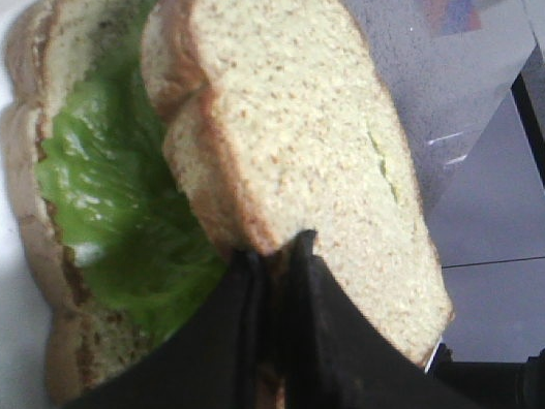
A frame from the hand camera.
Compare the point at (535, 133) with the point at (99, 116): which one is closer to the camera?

the point at (99, 116)

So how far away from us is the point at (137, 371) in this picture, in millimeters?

71mm

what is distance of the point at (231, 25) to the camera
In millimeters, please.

127mm

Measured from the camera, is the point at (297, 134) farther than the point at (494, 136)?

no

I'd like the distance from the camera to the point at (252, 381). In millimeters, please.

89mm

